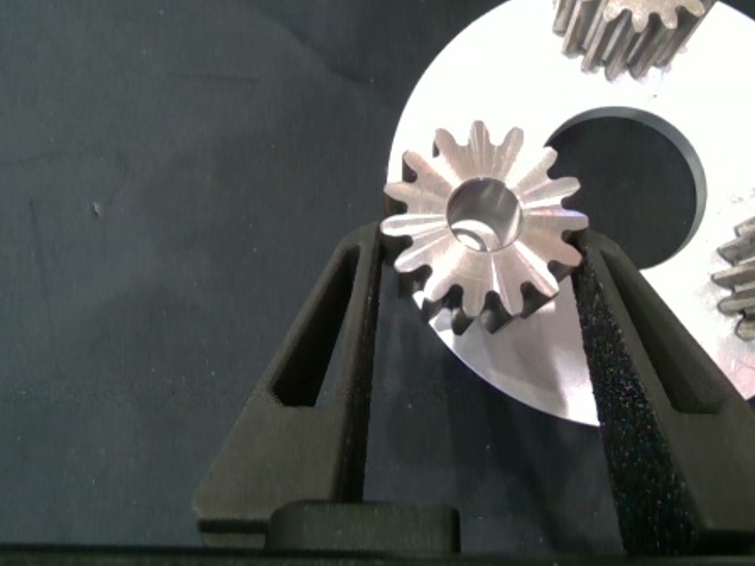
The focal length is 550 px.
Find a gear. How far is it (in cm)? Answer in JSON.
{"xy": [634, 2], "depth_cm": 14.0}
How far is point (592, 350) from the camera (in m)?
0.11
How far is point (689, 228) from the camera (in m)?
0.16
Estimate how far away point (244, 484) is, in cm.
6.7
